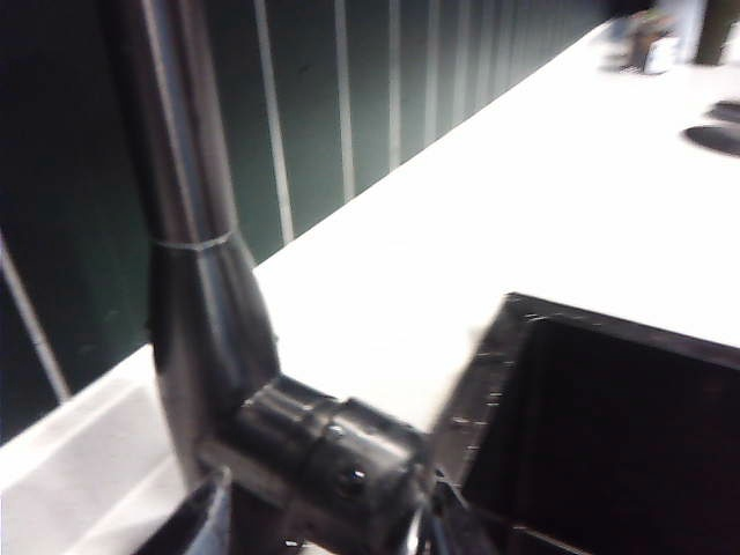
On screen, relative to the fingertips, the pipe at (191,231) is higher.
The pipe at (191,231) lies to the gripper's left.
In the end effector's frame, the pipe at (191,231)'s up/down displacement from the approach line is 0.022 m up.
